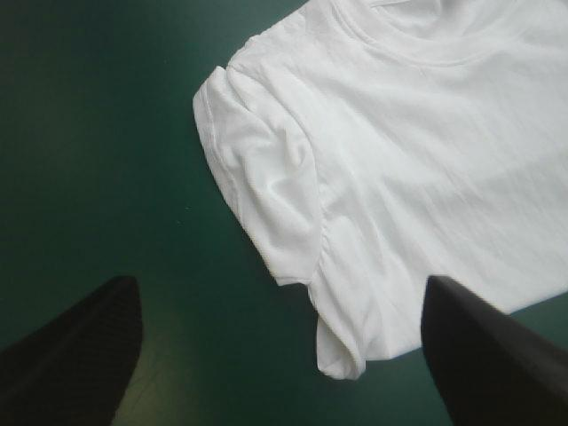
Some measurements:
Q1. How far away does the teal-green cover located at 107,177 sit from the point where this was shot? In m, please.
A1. About 0.371 m from the camera.

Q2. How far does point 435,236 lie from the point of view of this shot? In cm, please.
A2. It's 33.8 cm away.

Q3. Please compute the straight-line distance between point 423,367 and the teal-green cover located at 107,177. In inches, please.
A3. It's about 11.5 in.

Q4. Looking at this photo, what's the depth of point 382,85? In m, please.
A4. Roughly 0.355 m.

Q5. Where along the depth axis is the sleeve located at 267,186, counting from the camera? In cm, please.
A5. I'd estimate 32.8 cm.

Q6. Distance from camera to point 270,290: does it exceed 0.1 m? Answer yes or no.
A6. yes

